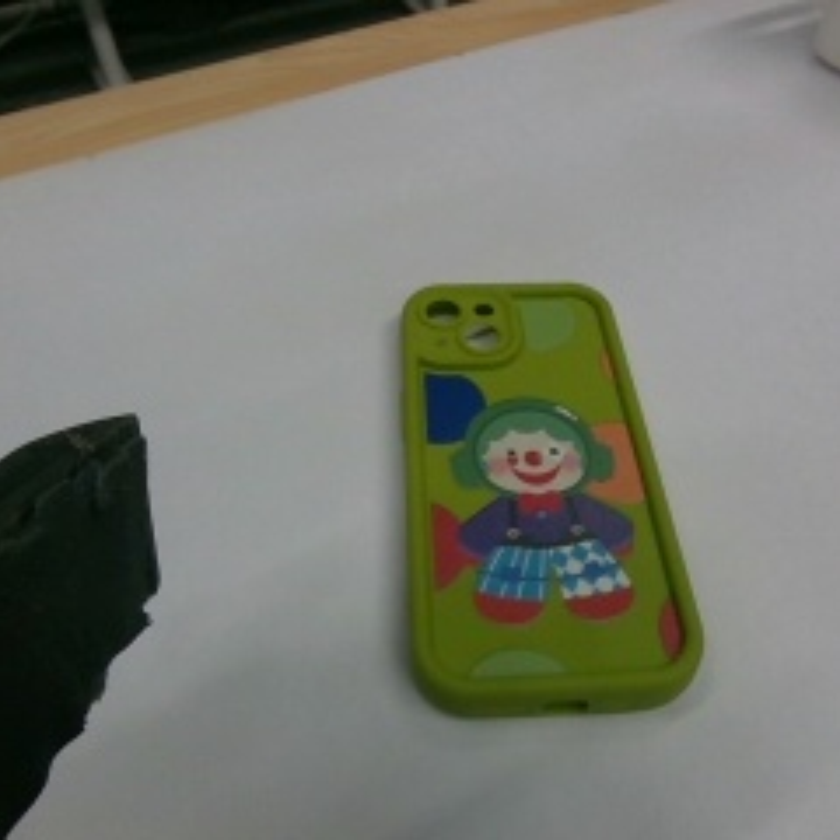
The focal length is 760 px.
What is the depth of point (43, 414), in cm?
24.8
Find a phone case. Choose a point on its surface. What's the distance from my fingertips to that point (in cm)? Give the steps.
Where the fingertips would meet: pixel (524, 464), depth ≈ 11.2 cm
Phone case: pixel (551, 589), depth ≈ 20.2 cm
Ahead = object depth - fingertip depth = 20.2 - 11.2 = 9.0 cm
Right of the fingertips ≈ 1.6 cm
Down from the fingertips ≈ 3.9 cm
Total distance = √(ahead² + right² + down²) = √(9.0² + 1.6² + 3.9²) = 9.9 cm
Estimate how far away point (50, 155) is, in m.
0.370
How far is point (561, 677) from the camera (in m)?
0.186
